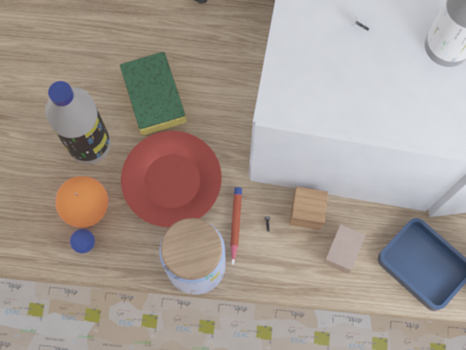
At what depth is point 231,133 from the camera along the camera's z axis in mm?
1086

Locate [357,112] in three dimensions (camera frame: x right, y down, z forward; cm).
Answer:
(15.0, -7.5, 85.1)

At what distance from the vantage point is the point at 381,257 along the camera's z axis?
100.6cm

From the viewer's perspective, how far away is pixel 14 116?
1.093 metres

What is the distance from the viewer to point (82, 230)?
3.311 feet

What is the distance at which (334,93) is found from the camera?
858mm

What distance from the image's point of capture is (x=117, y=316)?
74.14 inches

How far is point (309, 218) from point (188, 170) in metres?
0.198

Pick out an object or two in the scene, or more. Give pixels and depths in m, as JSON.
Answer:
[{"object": "plate", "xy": [170, 178], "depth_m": 1.060}, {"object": "jar", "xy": [193, 256], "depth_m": 0.899}]

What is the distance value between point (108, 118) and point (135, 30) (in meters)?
0.156

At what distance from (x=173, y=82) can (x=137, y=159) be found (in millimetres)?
130

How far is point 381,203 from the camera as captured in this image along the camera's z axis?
3.449 feet

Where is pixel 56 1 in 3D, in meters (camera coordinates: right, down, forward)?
(-0.287, -0.281, 1.152)

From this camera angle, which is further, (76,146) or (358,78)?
(76,146)

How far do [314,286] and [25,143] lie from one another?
0.484m

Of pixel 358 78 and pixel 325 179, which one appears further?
pixel 325 179

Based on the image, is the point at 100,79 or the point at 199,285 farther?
the point at 100,79

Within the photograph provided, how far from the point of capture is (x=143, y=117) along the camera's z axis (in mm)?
1058
